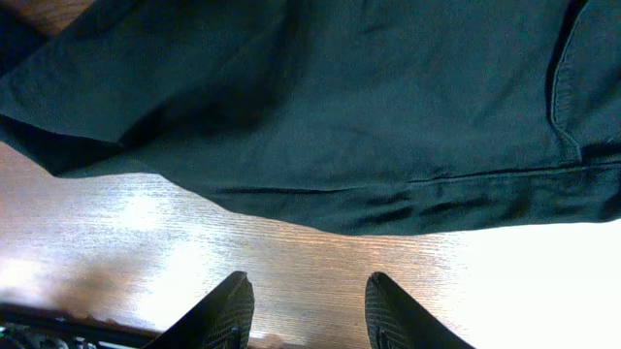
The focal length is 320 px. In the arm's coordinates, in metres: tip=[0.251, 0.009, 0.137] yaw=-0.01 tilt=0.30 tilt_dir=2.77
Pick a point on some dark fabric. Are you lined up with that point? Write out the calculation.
Dark fabric: pixel (361, 116)
Going straight down, the gripper lands at: (360, 170)
Error right in the picture: about 0.000 m
Error up in the picture: about 0.035 m
Picture right, in the arm's axes = (cos(yaw), sin(yaw)) = (cos(-0.01), sin(-0.01)) = (1.000, -0.010)
Picture up, in the arm's axes = (-sin(yaw), cos(yaw)) = (0.010, 1.000)
Move = error right * picture right + error up * picture up = 0.000 * (1.000, -0.010) + 0.035 * (0.010, 1.000) = (0.000, 0.035) m
Target = tip + move = (0.251, 0.009) + (0.000, 0.035) = (0.251, 0.044) m
Length of the move = sqrt(0.000^2 + 0.035^2) = 0.035 m
Lined up (within 0.02 m)? 0.035 >= 0.02, so no
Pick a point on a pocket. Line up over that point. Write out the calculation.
Pocket: pixel (585, 90)
Going straight down, the gripper lands at: (360, 170)
Error right in the picture: about 0.119 m
Error up in the picture: about 0.053 m
Picture right, in the arm's axes = (cos(yaw), sin(yaw)) = (cos(-0.01), sin(-0.01)) = (1.000, -0.010)
Picture up, in the arm's axes = (-sin(yaw), cos(yaw)) = (0.010, 1.000)
Move = error right * picture right + error up * picture up = 0.119 * (1.000, -0.010) + 0.053 * (0.010, 1.000) = (0.120, 0.052) m
Target = tip + move = (0.251, 0.009) + (0.120, 0.052) = (0.371, 0.061) m
Length of the move = sqrt(0.120^2 + 0.052^2) = 0.131 m
Already lined up (within 0.02 m)? 0.131 >= 0.02, so no
